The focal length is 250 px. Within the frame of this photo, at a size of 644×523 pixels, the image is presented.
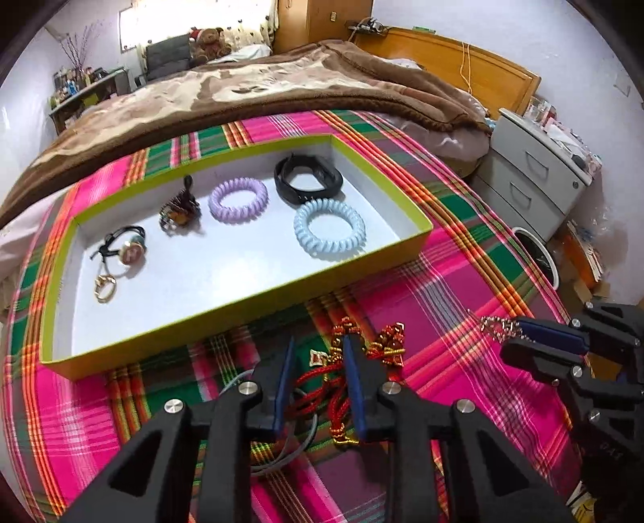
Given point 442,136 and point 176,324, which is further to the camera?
point 442,136

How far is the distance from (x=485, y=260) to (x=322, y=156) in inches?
7.39

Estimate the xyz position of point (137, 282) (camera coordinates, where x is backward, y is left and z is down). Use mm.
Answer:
(-145, 131, 4)

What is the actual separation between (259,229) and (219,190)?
60mm

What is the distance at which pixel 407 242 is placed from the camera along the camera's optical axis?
0.14m

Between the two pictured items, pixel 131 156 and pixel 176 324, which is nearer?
pixel 176 324

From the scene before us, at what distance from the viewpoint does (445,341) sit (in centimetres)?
14.2

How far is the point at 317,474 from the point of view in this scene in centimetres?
9.5

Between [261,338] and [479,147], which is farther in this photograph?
[479,147]

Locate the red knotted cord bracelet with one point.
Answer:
[322, 386]

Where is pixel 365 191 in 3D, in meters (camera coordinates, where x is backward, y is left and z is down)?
(-0.208, -0.042, -0.076)

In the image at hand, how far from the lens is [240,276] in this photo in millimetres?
156

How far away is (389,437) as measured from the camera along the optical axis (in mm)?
62

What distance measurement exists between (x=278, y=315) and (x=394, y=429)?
98 mm

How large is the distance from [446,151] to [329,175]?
0.61m

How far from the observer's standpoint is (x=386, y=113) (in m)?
0.49

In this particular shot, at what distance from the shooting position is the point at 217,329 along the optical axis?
12.7cm

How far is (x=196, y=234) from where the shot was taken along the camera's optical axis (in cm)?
17.3
